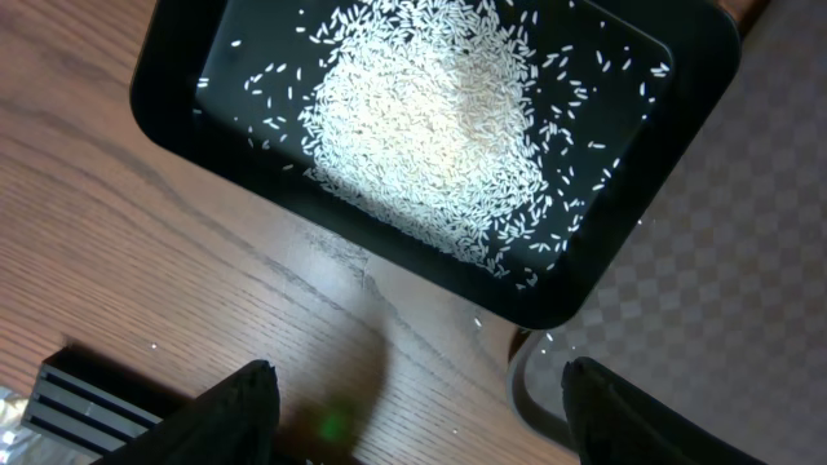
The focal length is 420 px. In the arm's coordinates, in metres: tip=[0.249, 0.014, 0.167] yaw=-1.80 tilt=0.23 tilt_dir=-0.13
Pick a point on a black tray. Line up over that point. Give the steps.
Black tray: at (194, 25)
Spot straight below the gripper: (422, 224)
Offset right in the image ≈ -0.127 m
Offset up in the image ≈ 0.113 m
Image right, in the arm's axes = (cos(yaw), sin(yaw)) = (cos(-1.80), sin(-1.80)) = (-0.227, -0.974)
Image up, in the arm's axes = (-sin(yaw), cos(yaw)) = (0.974, -0.227)
Move = offset right × image right + offset up × image up = -0.127 × (-0.227, -0.974) + 0.113 × (0.974, -0.227) = (0.139, 0.098) m
Goal = tip + move = (0.249, 0.014) + (0.139, 0.098) = (0.388, 0.112) m
Length of the move = √(0.139² + 0.098²) = 0.170 m
Lined up already (within 0.02 m)? 0.170 ≥ 0.02, so no
